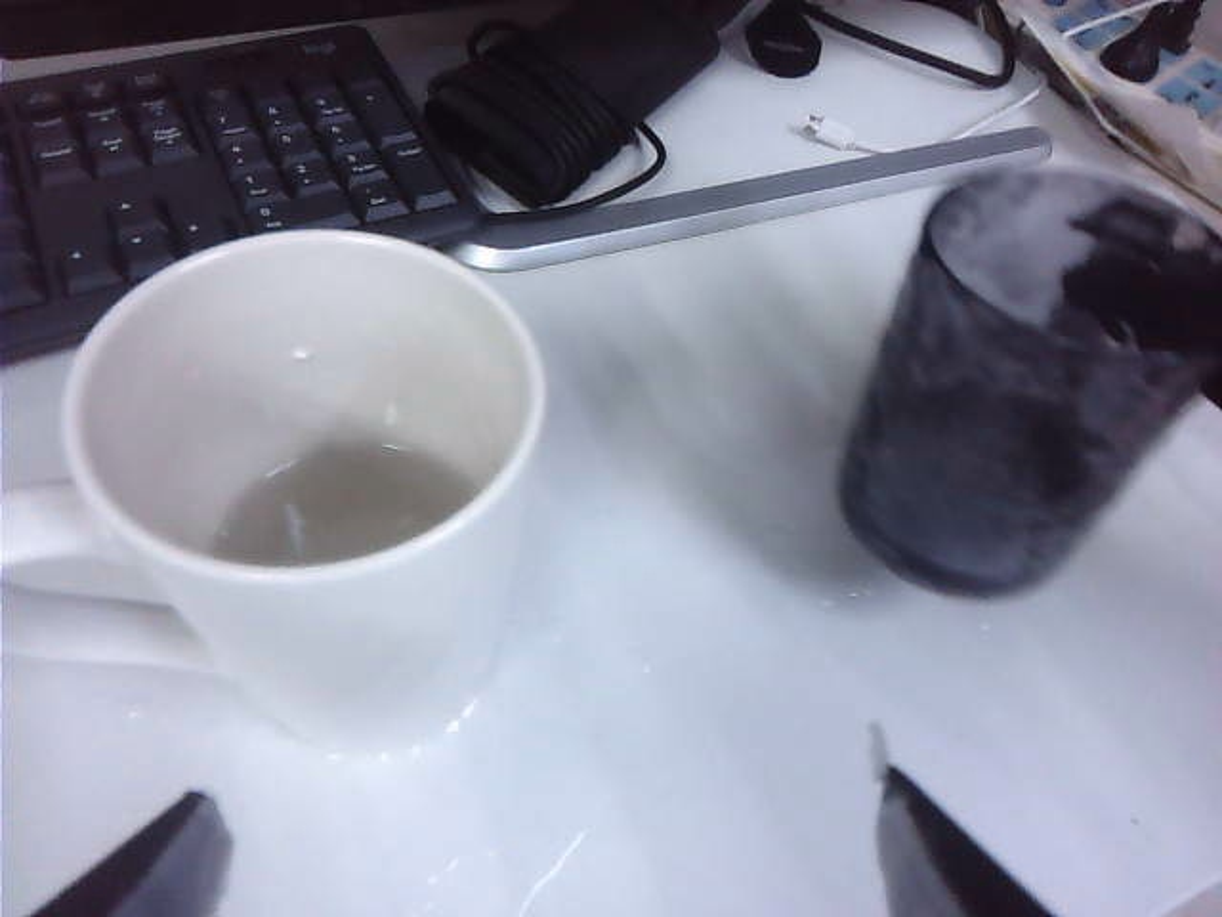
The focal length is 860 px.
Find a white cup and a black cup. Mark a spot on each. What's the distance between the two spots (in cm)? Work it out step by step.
White cup: at (273, 348), depth ≈ 20.0 cm
Black cup: at (961, 438), depth ≈ 20.6 cm
Gap in the image plane ≈ 16.1 cm
Depth gap = 20.6 - 20.0 = 0.6 cm
Straight-line distance = √(gap in the image plane² + depth gap²) = √(16.1² + 0.6²) = 16.1 cm
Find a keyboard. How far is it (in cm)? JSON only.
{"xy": [138, 163], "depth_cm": 32.6}
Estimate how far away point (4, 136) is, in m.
0.326
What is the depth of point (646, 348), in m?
0.345
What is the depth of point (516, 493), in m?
0.165
